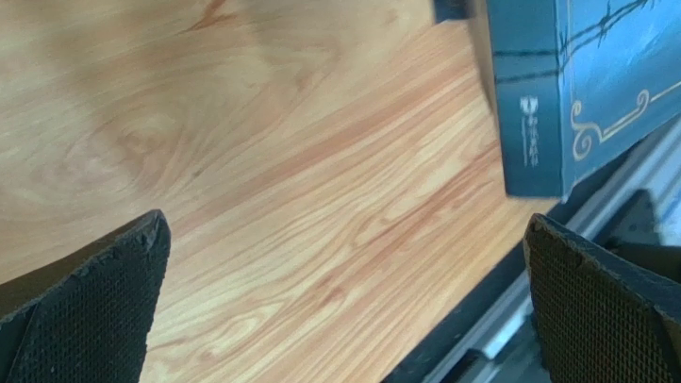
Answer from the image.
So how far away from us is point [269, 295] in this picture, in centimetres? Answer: 28
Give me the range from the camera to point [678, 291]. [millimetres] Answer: 101
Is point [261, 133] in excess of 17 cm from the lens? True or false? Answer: true
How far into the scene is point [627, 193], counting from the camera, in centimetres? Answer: 51
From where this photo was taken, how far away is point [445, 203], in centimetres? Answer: 36
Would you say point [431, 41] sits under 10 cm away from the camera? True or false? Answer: false
